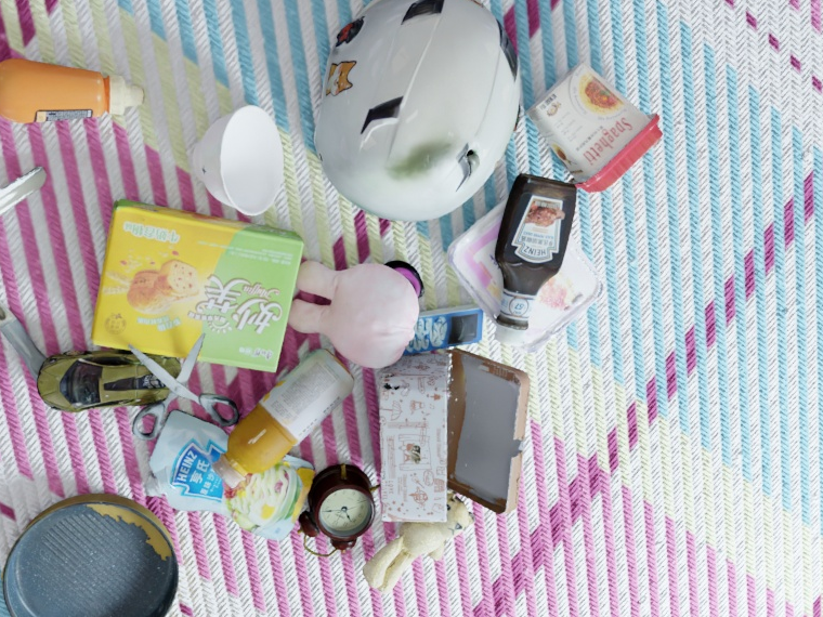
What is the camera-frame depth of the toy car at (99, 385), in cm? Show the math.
Edge pixels: (36, 385), (178, 373)
True span parallel to the image plane ≈ 16.1 cm
Apparent span = √((178 − 36)² + (385 − 373)²) = 143 px
Focal length ≈ 990 px
Depth = focal length × true span / apparent span = 990 × 16.1 / 143 = 111.5 cm
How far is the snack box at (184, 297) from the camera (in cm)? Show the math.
Edge pixels: (101, 271), (290, 306)
True span parallel to the image plane ≈ 21.5 cm
Apparent span = √((290 − 101)² + (306 − 271)²) = 192 px
Depth = focal length × true span / apparent span = 990 × 21.5 / 192 = 110.9 cm
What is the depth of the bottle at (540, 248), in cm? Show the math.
Edge pixels: (547, 178), (509, 341)
True span parallel to the image plane ≈ 19.3 cm
Apparent span = √((547 − 509)² + (341 − 178)²) = 167 px
Depth = focal length × true span / apparent span = 990 × 19.3 / 167 = 114.4 cm
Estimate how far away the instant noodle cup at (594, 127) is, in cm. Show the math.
Edge pixels: (555, 85), (632, 166)
True span parallel to the image plane ≈ 12.9 cm
Apparent span = √((632 − 555)² + (166 − 85)²) = 112 px
Depth = focal length × true span / apparent span = 990 × 12.9 / 112 = 114.0 cm
